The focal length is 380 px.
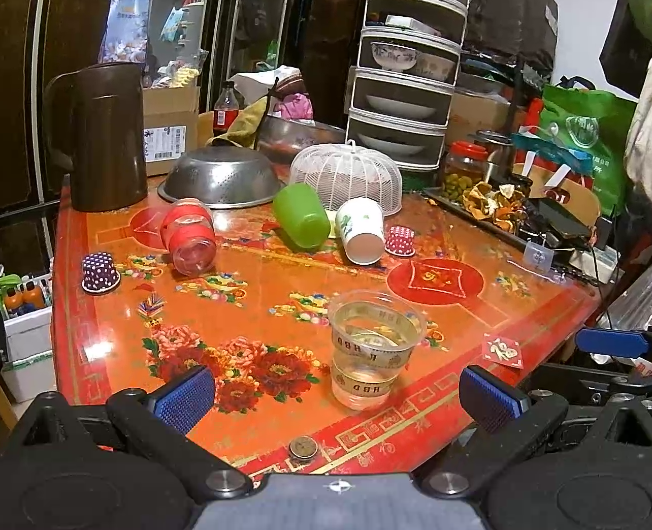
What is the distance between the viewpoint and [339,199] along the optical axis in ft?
2.084

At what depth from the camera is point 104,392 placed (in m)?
0.265

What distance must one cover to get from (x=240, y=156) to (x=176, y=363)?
47.6cm

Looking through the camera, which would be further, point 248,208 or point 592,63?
point 592,63

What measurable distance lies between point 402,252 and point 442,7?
0.547 m

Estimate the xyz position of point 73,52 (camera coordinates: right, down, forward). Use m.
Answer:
(-0.763, -0.651, 0.818)

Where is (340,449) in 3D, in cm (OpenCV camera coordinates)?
(1.1, 13.8, 25.9)

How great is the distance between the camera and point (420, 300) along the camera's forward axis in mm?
455

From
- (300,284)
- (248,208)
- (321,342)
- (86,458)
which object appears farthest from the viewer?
(248,208)

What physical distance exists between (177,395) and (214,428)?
0.586 ft

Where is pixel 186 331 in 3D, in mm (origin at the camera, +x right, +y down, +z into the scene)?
(-137, 64, 351)

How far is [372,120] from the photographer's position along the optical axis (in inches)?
30.63

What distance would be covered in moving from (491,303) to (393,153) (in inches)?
19.14

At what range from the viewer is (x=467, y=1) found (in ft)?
2.145

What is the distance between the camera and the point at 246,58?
48.41 inches

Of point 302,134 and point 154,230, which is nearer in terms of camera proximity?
point 154,230

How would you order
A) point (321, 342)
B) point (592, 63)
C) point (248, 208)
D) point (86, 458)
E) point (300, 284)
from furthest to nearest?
point (592, 63)
point (248, 208)
point (300, 284)
point (321, 342)
point (86, 458)

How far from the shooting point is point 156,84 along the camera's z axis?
0.703 m

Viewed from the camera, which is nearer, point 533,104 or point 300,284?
point 300,284

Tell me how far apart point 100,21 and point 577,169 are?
1.506m

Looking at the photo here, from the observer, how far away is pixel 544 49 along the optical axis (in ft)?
3.237

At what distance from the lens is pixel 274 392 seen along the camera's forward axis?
301mm

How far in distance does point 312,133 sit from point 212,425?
0.783 m
